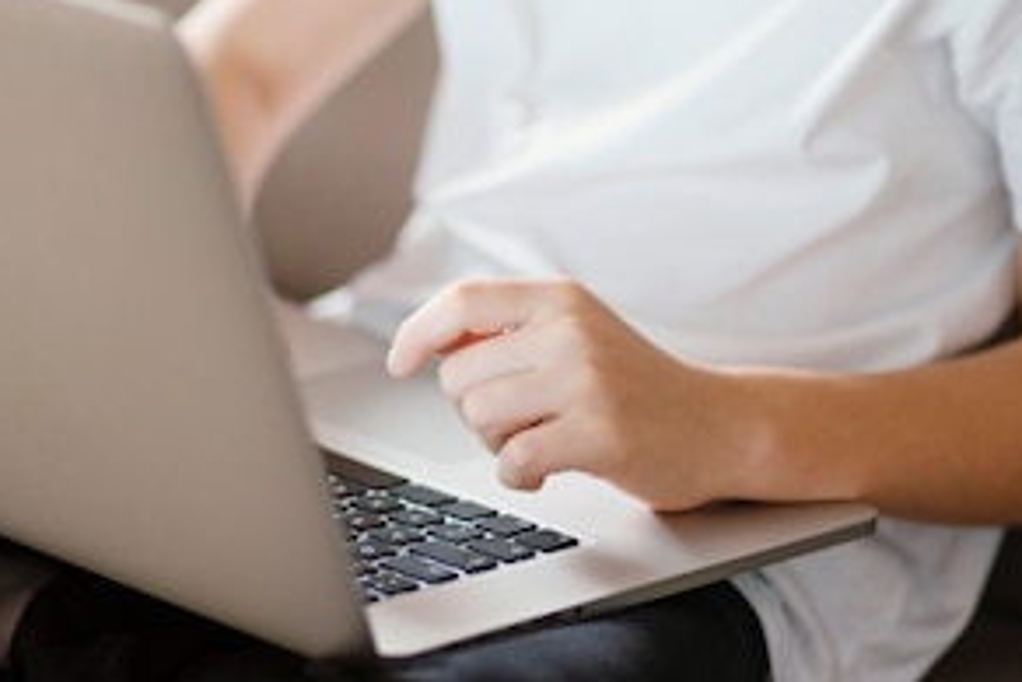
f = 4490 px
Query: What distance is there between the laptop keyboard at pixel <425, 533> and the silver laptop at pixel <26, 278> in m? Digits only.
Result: 0.20
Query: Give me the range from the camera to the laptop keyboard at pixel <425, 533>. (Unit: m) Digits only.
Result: 1.52
